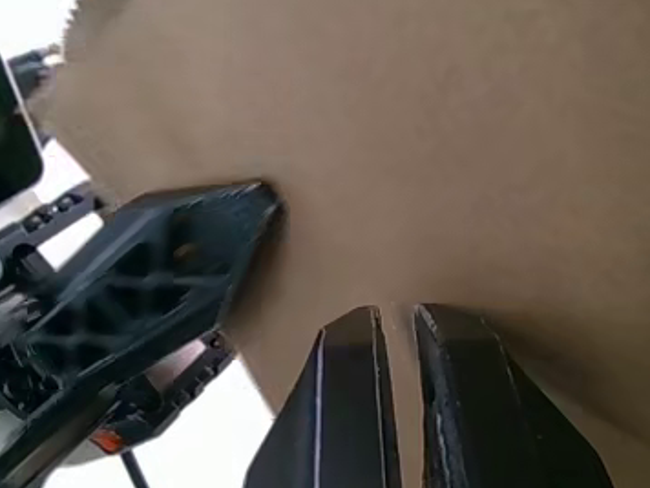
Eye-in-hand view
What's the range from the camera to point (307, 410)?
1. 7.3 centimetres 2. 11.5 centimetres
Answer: 1
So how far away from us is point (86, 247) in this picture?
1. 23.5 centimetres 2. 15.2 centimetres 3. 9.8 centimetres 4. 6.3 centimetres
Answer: 2
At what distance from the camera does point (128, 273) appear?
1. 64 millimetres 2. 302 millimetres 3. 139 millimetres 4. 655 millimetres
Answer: 3
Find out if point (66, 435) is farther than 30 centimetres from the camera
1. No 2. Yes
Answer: 1
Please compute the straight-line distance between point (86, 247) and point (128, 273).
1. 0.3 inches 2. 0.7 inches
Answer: 2
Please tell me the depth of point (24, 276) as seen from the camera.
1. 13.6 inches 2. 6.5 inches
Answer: 2
